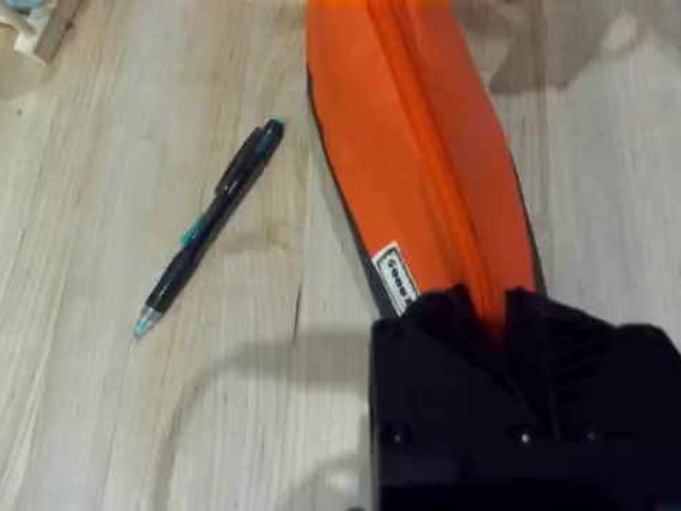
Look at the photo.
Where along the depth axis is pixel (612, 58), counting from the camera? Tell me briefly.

Pixel (612, 58) is at a depth of 0.298 m.

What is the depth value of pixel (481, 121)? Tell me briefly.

The range from the camera to pixel (481, 121) is 0.227 m.

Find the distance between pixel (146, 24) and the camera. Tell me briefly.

Measured from the camera, pixel (146, 24) is 0.350 m away.

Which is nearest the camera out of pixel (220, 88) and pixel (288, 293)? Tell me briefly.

The nearer to the camera, of pixel (220, 88) and pixel (288, 293), is pixel (288, 293).

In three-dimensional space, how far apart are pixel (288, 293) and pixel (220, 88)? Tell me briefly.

Pixel (220, 88) lies at a distance from pixel (288, 293) of about 0.140 m.

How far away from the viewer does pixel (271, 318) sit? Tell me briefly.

Pixel (271, 318) appears at a camera distance of 0.281 m.

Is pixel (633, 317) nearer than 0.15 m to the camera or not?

No.

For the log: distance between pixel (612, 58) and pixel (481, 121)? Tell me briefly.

distance from pixel (612, 58) to pixel (481, 121) is roughly 0.133 m

